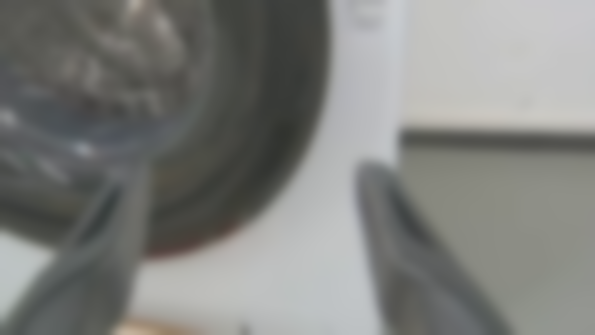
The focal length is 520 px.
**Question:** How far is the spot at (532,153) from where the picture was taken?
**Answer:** around 44.5 inches

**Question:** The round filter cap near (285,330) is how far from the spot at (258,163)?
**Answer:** around 10.6 inches

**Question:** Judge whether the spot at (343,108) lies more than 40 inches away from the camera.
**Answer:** nope

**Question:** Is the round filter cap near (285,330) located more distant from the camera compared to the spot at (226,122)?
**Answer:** yep

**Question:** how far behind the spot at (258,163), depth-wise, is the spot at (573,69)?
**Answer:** around 22.3 inches

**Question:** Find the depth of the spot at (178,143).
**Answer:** around 19.7 inches

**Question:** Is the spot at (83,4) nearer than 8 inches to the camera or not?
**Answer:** nope

